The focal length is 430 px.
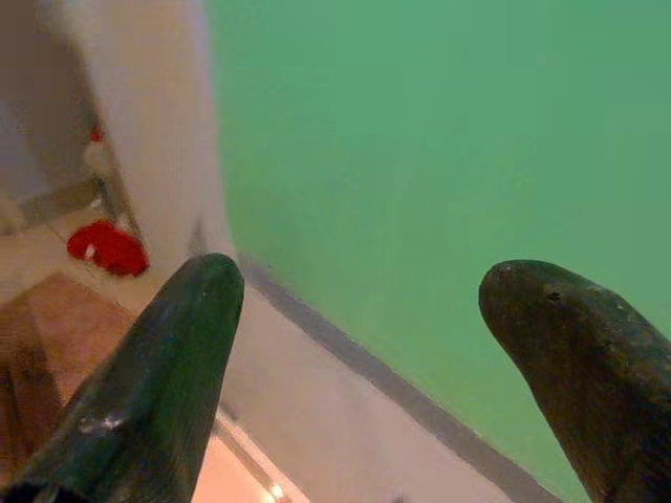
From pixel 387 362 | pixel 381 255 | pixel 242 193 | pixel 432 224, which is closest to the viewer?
pixel 432 224

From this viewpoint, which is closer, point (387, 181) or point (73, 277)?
point (387, 181)

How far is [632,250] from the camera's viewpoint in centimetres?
15.9

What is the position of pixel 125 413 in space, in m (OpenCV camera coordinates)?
(-0.028, 0.022, 0.056)

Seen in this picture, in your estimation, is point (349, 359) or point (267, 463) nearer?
point (349, 359)

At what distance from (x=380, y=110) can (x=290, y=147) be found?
3.13 inches

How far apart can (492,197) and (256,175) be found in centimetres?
18.3

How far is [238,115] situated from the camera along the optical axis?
0.298 meters

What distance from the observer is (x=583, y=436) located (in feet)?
0.231

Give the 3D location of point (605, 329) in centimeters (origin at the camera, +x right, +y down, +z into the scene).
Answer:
(4.3, 1.3, 6.7)

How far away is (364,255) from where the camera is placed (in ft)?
0.875

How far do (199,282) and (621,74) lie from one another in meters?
0.149

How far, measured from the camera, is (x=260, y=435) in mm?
697

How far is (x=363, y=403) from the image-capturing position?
0.387 m

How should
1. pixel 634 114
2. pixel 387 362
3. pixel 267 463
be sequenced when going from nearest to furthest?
1. pixel 634 114
2. pixel 387 362
3. pixel 267 463

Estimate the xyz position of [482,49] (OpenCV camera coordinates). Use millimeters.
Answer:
(60, -78, 166)

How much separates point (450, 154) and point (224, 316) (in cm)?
14.4

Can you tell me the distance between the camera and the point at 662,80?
5.24 inches

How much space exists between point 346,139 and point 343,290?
0.111 metres

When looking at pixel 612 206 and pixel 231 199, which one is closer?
pixel 612 206

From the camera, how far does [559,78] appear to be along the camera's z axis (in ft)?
0.499

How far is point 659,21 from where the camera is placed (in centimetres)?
12.8
